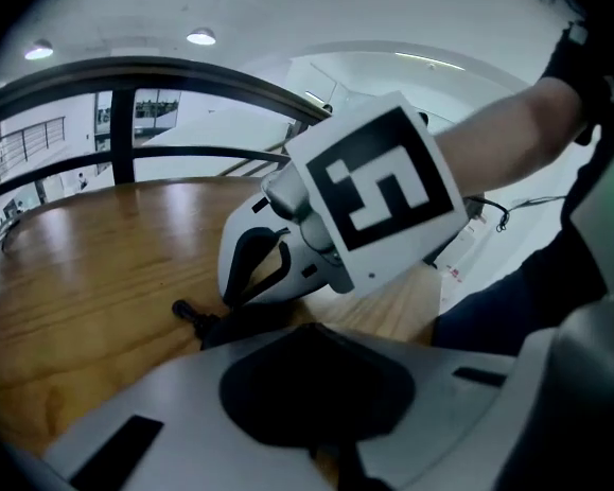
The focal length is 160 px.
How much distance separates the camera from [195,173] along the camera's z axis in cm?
152.8

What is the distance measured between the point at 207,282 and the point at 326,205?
15.5 cm

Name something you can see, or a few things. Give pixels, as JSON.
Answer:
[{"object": "black glasses case", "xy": [246, 322]}]

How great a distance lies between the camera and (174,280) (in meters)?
0.144

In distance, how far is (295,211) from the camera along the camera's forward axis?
0.323 feet

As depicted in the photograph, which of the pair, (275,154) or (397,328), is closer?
(397,328)

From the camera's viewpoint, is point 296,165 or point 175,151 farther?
point 175,151

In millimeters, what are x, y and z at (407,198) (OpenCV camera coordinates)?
(50, -23, 70)

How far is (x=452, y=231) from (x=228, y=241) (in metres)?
0.160

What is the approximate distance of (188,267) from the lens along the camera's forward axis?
163 mm

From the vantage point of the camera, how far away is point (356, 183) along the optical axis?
0.259ft

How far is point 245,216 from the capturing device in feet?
0.422

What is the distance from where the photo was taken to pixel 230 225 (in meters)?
0.132

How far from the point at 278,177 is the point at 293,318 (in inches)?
5.79

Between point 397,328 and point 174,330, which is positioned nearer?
point 174,330

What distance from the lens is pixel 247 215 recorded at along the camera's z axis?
12.8 centimetres

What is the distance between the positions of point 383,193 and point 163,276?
21.8 centimetres

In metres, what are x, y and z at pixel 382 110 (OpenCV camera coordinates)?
(0.037, -0.067, 0.061)
